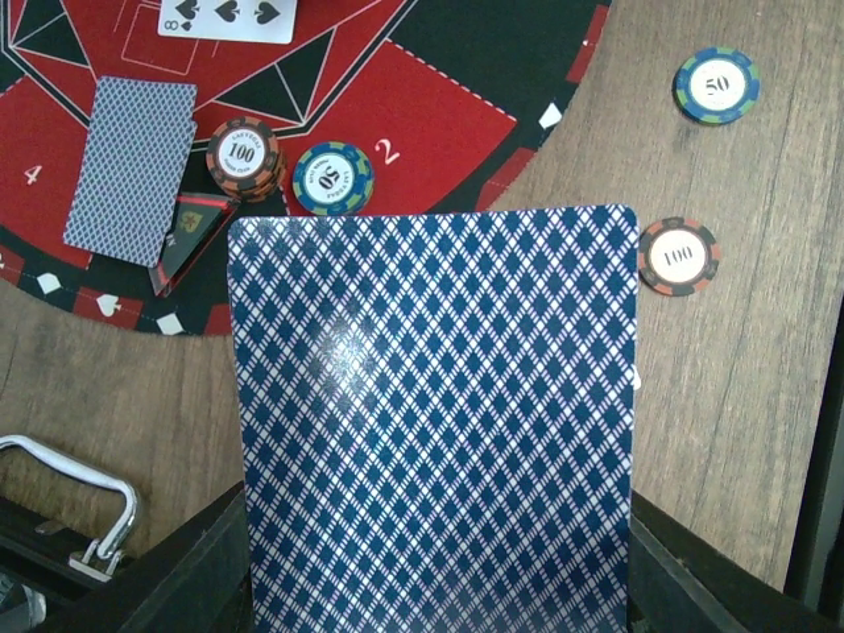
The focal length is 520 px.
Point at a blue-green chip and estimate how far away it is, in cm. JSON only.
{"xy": [332, 174], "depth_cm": 27.0}
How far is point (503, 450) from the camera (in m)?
0.074
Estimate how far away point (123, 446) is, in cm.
29.5
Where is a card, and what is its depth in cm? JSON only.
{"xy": [235, 20], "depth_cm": 29.8}
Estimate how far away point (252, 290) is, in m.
0.075
